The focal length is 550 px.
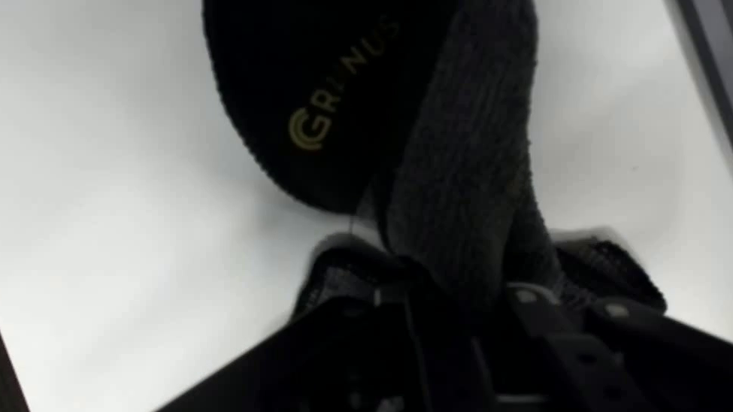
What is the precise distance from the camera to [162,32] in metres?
0.163

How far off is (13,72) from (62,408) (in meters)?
0.119

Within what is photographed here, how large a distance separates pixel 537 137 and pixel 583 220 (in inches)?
1.26

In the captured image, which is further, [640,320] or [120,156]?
[120,156]

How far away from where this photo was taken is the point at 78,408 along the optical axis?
0.196 meters

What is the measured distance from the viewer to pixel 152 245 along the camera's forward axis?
18.0cm

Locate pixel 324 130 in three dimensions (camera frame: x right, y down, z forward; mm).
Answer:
(-11, -20, 147)

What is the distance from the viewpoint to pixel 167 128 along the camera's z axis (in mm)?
170

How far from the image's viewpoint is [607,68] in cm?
17.0

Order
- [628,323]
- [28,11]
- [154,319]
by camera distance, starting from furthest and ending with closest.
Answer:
[154,319] → [28,11] → [628,323]

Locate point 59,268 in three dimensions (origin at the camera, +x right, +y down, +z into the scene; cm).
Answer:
(-10.4, 2.1, 18.1)

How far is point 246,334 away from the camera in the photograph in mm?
190

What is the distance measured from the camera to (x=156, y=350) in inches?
7.51

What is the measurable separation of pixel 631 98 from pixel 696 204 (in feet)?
0.138

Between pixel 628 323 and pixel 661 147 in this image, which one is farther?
pixel 661 147

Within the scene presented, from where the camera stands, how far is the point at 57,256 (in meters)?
0.180

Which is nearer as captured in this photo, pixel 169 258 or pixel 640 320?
pixel 640 320

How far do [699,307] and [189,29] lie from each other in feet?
0.618

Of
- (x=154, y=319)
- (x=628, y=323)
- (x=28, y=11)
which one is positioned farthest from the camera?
(x=154, y=319)

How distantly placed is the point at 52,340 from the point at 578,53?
198 mm

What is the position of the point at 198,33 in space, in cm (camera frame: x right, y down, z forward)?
(-5.0, -5.2, 16.3)

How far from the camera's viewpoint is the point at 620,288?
17.4cm

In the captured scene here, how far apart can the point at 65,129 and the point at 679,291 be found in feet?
0.678
